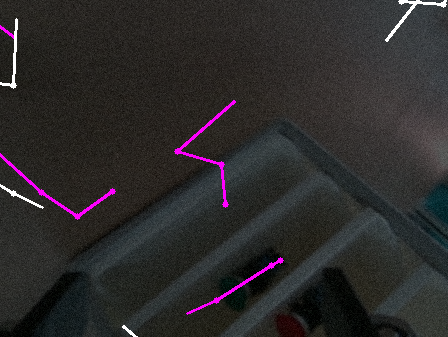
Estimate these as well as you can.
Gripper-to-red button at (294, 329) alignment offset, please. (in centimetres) That's 7.2 cm right and 15.4 cm down.
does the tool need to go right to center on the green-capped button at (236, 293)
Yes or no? Yes
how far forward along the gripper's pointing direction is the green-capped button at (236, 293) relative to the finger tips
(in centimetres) Roughly 25.2 cm ahead of the tips.
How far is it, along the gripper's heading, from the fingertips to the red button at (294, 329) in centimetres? Approximately 21.1 cm.
